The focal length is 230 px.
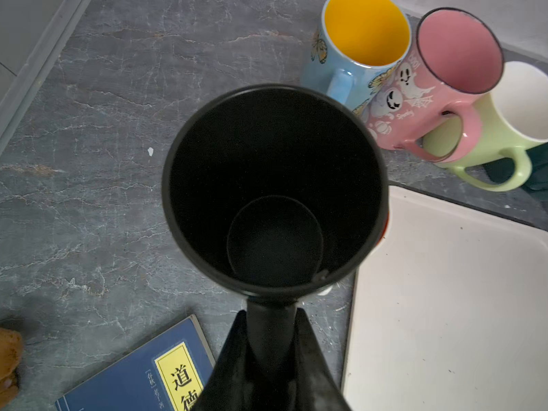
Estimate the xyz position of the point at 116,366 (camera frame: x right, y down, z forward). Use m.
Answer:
(-0.145, 0.139, 0.216)

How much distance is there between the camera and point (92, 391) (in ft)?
0.694

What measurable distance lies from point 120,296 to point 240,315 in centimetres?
20.7

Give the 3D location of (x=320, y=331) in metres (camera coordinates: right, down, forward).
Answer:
(0.050, 0.126, 0.253)

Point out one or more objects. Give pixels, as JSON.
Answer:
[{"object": "black mug", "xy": [275, 160]}]

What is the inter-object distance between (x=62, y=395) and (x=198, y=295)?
0.456ft

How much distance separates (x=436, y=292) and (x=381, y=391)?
0.120 metres

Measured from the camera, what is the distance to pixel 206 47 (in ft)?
1.010

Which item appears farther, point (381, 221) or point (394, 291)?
point (394, 291)

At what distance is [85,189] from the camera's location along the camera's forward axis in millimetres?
254

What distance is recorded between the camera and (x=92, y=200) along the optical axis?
253 mm

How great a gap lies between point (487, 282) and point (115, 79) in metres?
0.516

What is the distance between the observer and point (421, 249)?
282 mm

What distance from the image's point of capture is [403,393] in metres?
0.248

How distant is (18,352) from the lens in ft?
0.638

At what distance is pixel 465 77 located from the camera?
9.09 inches

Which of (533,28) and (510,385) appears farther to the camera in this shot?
(533,28)

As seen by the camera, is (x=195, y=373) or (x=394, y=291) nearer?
(x=195, y=373)
